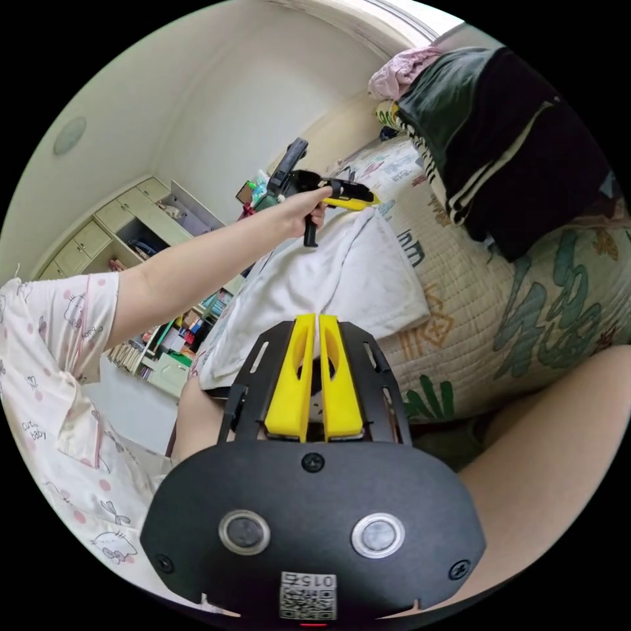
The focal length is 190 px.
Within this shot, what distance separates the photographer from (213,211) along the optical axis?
4.551m

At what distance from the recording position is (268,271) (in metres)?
0.914

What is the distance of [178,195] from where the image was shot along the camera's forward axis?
407.9cm

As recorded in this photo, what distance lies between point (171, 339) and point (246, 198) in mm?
4180

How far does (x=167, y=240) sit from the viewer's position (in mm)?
3860

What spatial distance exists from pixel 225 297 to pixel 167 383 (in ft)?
9.204

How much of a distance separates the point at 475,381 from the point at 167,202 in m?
7.183

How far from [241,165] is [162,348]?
4998 mm

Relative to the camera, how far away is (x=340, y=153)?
2.929 metres

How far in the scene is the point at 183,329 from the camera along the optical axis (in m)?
4.343

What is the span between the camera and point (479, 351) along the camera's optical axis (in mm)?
250

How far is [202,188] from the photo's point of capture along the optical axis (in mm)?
3977

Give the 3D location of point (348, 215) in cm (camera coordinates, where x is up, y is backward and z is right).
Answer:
(48.7, -78.2, 15.3)

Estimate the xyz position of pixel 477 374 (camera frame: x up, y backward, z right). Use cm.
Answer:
(-9.6, -25.2, 29.1)

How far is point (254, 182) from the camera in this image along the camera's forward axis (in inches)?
148.17

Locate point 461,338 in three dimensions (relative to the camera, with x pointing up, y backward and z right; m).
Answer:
(-0.032, -0.276, 0.264)
